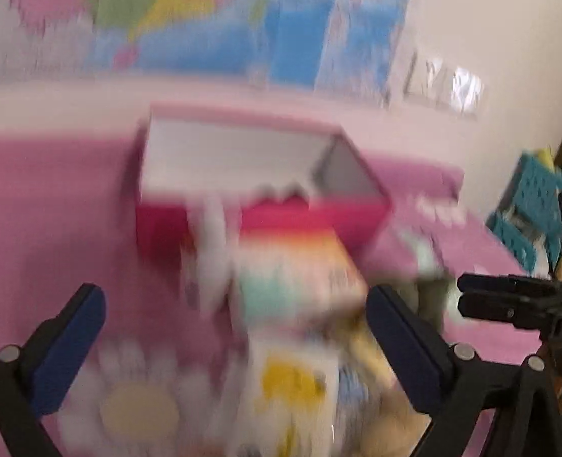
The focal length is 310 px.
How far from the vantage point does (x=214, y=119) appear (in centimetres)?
38.9

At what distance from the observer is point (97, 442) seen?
0.16m

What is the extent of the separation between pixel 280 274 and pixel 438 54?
1.610 feet

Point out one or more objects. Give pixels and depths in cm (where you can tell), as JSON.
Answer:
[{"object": "open pink box", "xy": [256, 168], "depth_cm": 46.1}, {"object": "rainbow-coloured pack", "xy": [288, 275], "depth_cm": 27.2}, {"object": "white daisy-shaped cushion", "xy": [135, 411], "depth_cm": 19.2}, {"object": "beige plush", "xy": [379, 453]}]

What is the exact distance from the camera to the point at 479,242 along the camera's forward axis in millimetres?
504

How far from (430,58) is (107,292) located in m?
0.60

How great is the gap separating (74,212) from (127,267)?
12.3 cm

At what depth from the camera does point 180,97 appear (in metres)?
0.39

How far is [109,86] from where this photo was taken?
0.34 metres

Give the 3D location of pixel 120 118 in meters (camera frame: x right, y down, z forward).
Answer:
(-0.224, -0.154, 0.375)

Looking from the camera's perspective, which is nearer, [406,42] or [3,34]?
[3,34]

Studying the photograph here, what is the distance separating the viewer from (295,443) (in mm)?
180

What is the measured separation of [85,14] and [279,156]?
1.140 feet

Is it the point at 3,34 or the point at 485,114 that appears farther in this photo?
the point at 485,114

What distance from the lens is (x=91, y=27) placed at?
278mm

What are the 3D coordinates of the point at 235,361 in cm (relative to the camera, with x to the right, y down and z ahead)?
(-3.6, 11.7, 25.2)

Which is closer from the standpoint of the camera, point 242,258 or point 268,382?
point 268,382

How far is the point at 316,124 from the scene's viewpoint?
18.82 inches
